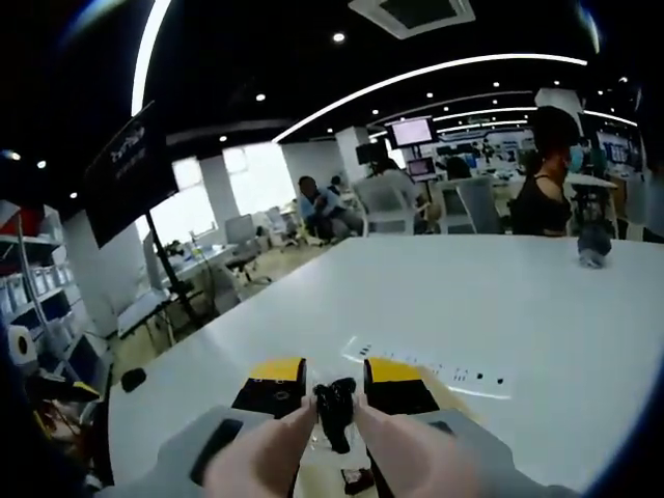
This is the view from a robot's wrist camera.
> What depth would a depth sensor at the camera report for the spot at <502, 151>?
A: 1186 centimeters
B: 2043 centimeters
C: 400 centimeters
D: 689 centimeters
C
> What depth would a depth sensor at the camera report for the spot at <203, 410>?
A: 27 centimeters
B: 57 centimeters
A
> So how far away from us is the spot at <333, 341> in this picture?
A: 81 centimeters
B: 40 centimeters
B
